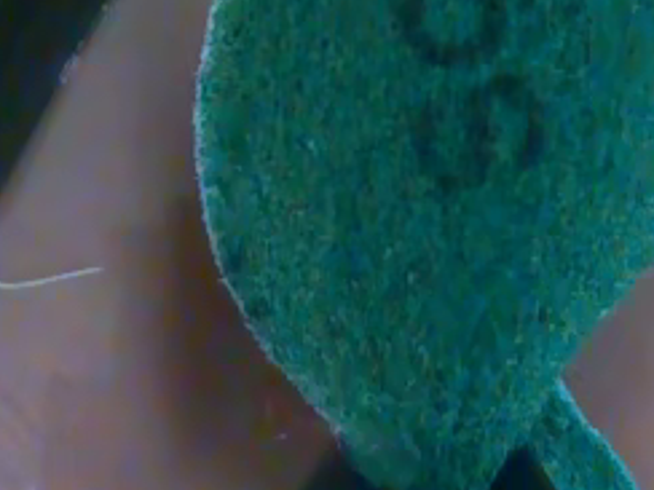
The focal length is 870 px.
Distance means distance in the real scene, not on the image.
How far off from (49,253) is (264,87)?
0.346 feet

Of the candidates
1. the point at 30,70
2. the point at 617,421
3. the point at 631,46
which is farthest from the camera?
the point at 617,421

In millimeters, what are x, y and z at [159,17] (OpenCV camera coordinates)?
(-33, -46, 175)

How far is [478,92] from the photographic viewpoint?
7.2 cm

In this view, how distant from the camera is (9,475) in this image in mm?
171

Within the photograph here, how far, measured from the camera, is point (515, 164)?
0.073 metres

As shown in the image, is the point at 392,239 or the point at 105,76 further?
the point at 105,76

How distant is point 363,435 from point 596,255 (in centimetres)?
2.6

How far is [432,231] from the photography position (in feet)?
0.245

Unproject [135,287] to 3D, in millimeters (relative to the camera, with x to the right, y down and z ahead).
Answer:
(-36, 8, 174)

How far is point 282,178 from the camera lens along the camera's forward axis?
78mm

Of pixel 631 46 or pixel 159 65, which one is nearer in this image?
pixel 631 46

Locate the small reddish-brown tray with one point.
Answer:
(100,378)

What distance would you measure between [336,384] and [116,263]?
104 mm

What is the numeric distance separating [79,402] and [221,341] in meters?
0.028

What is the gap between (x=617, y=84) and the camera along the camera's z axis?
0.236 ft

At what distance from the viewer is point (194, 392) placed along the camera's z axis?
0.176 m

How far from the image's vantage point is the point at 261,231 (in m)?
0.080
